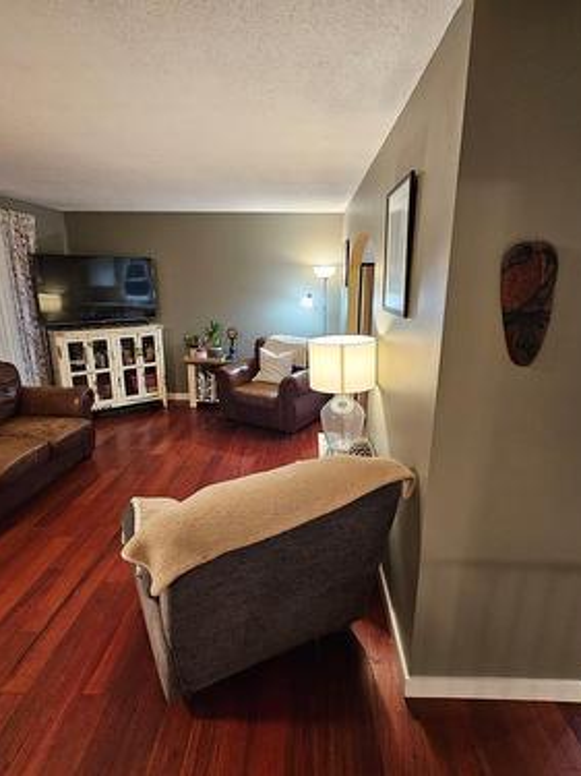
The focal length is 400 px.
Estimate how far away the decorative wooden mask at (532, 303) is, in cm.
114.4
